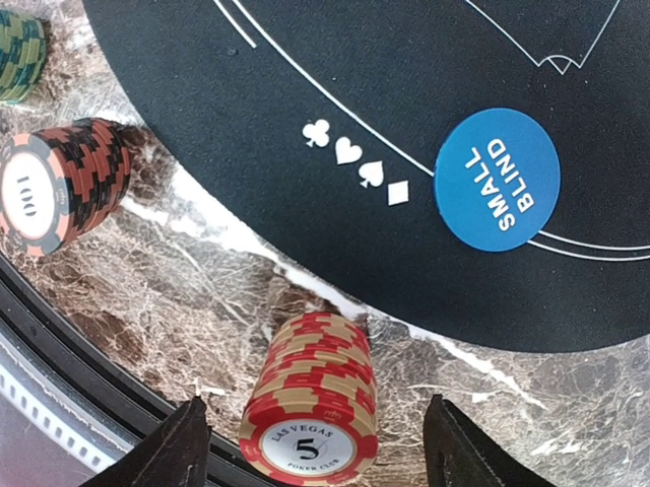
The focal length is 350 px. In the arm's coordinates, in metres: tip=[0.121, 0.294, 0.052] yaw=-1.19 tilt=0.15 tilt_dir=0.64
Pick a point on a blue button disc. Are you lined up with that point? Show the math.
Blue button disc: at (498, 164)
Going straight down, the gripper lands at: (317, 420)
Offset right in the picture ≈ 0.059 m
Offset up in the picture ≈ 0.071 m
Picture right, in the arm's axes = (cos(yaw), sin(yaw)) = (cos(-1.19), sin(-1.19)) = (0.372, -0.928)
Picture up, in the arm's axes = (-sin(yaw), cos(yaw)) = (0.928, 0.372)
Move = offset right · picture right + offset up · picture up = 0.059 · (0.372, -0.928) + 0.071 · (0.928, 0.372) = (0.088, -0.028) m
Goal = tip + move = (0.121, 0.294) + (0.088, -0.028) = (0.209, 0.266) m
Distance to move = √(0.088² + (-0.028)²) = 0.092 m
Lined up (within 0.02 m)? 0.092 ≥ 0.02, so no
